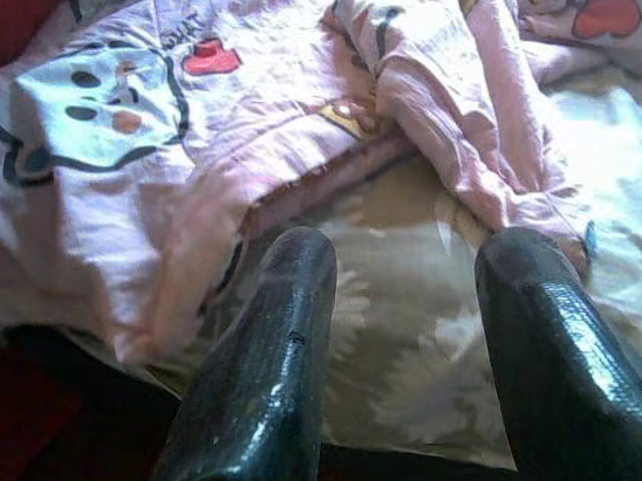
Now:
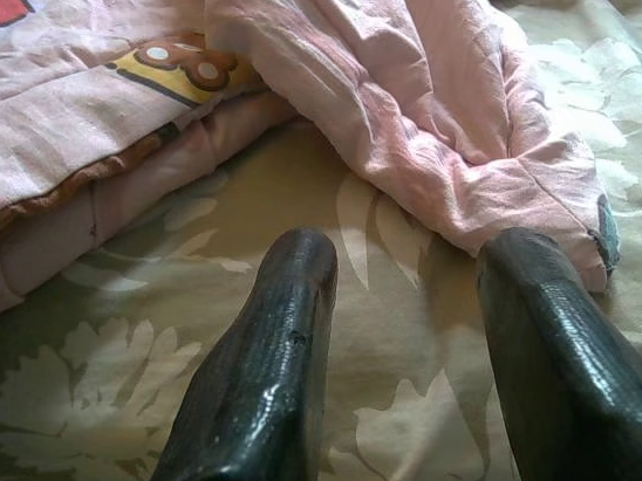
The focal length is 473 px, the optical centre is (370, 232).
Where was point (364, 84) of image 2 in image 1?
[460, 141]
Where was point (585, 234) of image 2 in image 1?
[576, 238]
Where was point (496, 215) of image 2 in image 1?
[527, 222]
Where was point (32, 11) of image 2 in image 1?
[241, 64]
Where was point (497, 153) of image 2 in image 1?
[533, 189]
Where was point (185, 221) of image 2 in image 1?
[347, 206]
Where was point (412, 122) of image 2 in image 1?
[485, 165]
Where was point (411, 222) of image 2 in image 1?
[478, 223]
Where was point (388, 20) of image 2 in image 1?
[478, 104]
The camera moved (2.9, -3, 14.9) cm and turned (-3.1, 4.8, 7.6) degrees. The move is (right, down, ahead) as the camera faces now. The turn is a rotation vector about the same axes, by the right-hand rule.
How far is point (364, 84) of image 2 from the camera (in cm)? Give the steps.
In image 1: (460, 141)
Lens distortion: small
Corrected for the turn = (460, 141) rotated by (3.1, -4.8, -7.6) degrees = (406, 107)
Parallax in x = 406 - 364 = 42 px
Pixels from centre = 406 - 370 = 36 px
Depth = (focal length · move right - pixels from centre · move ahead) / parallax = (473 · 2.9 - 36 · 14.9) / 42 = (1371.7 - 536.4) / 42 = 835.3 / 42 = 19.9 cm
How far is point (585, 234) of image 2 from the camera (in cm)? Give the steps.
In image 1: (576, 238)
Lens distortion: small
Corrected for the turn = (576, 238) rotated by (3.1, -4.8, -7.6) degrees = (528, 189)
Parallax in x = 528 - 585 = -57 px
Pixels from centre = 528 - 370 = 158 px
Depth = (focal length · move right - pixels from centre · move ahead) / parallax = (473 · 2.9 - 158 · 14.9) / (-57) = (1371.7 - 2354.2) / (-57) = -982.5 / (-57) = 17.2 cm
